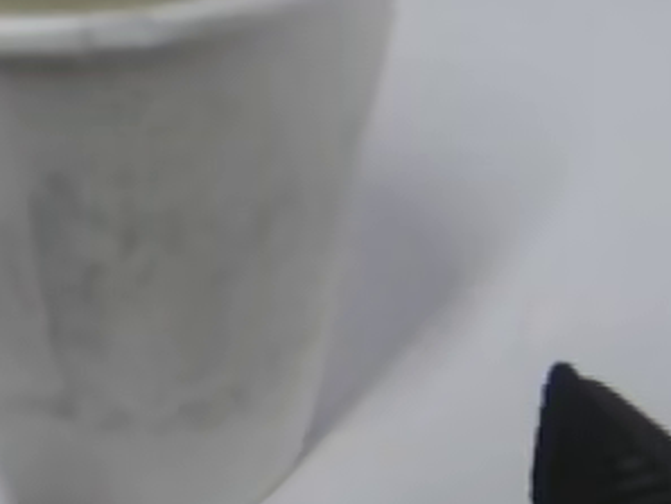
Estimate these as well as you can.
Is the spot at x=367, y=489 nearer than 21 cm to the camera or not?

Yes.

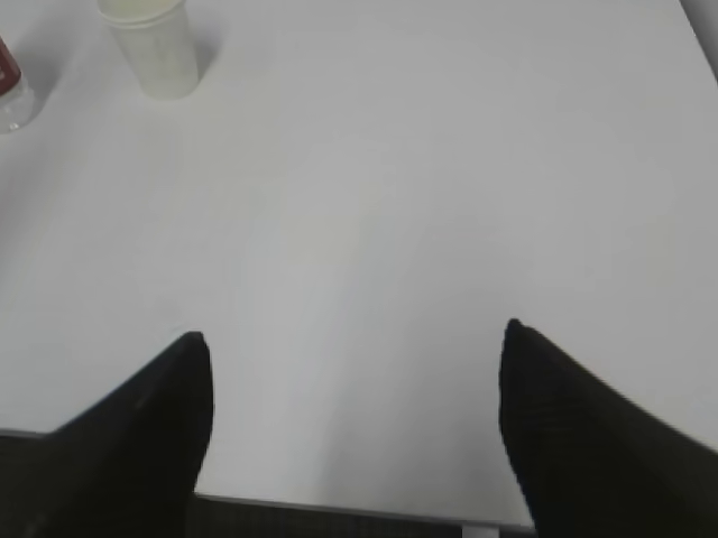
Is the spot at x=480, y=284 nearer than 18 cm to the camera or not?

No.

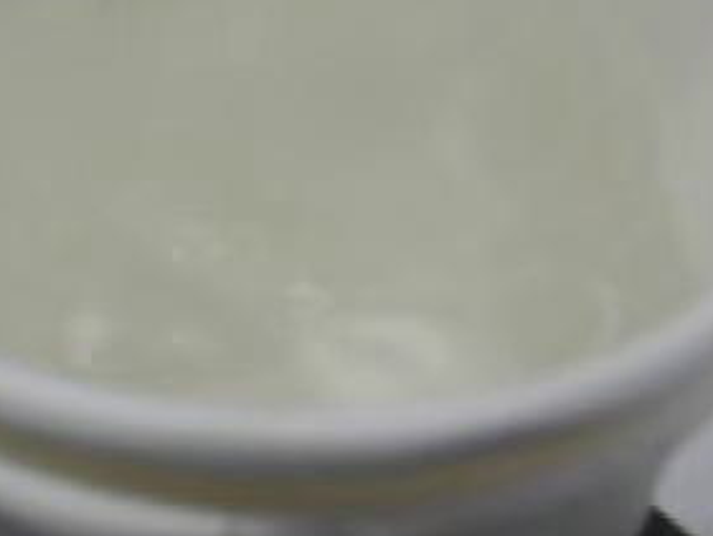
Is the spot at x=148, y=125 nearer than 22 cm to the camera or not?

Yes.

